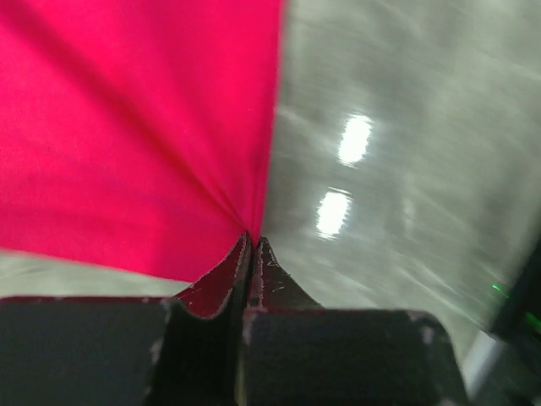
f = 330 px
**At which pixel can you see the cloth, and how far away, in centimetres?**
<127, 127>, 16.5 cm

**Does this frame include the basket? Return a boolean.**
false

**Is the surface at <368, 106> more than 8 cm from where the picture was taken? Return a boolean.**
true

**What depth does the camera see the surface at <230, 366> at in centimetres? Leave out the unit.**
6.1

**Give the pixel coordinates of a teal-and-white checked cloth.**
not found

